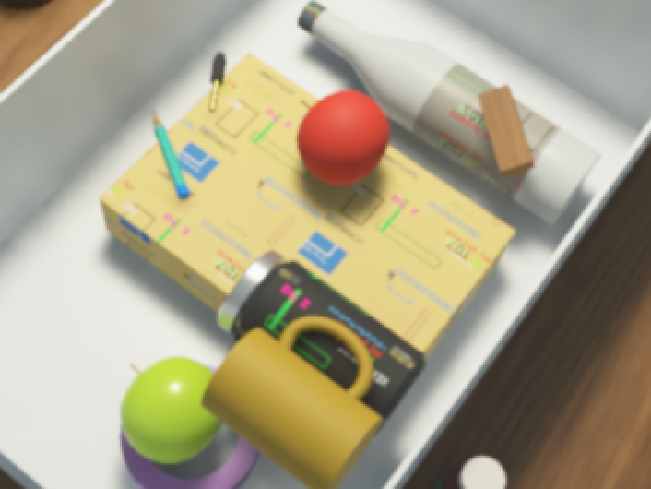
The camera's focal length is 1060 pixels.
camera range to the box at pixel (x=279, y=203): 88.2 cm.
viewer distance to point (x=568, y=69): 100.2 cm.
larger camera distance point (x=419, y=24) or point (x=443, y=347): Point (x=419, y=24).
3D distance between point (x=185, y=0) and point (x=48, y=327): 30.7 cm.
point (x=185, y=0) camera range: 93.0 cm.
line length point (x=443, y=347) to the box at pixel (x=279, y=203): 18.5 cm.
